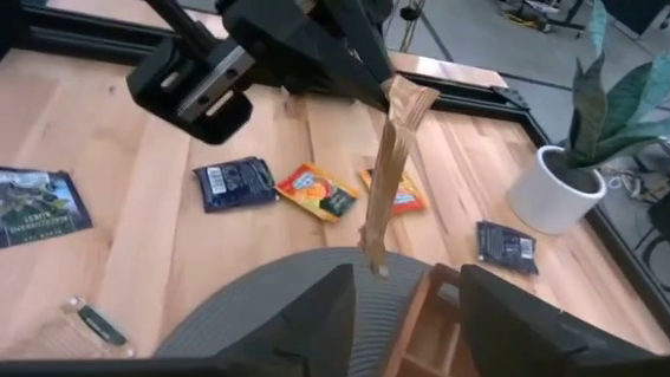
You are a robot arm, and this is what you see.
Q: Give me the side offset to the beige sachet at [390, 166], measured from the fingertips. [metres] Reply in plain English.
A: With respect to the gripper tips, the lateral displacement of the beige sachet at [390, 166] is 0.005 m left.
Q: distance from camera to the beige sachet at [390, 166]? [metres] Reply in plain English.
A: The range from the camera to the beige sachet at [390, 166] is 0.138 m.
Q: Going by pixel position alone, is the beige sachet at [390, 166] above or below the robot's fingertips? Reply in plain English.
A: In the camera image, the beige sachet at [390, 166] is above the robot's fingertips.
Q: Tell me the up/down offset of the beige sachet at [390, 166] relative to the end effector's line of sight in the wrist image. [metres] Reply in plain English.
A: In the gripper's own frame, the beige sachet at [390, 166]'s up/down displacement from the approach line is 0.024 m up.
